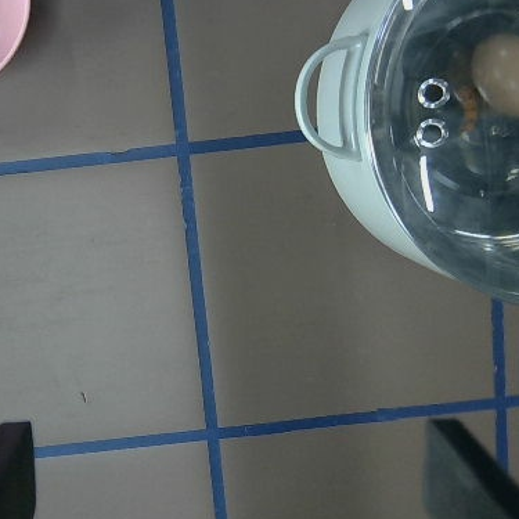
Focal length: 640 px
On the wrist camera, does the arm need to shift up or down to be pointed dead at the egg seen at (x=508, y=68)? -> up
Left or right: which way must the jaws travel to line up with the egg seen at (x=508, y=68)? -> right
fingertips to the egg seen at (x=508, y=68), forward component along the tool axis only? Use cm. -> 26.6 centimeters
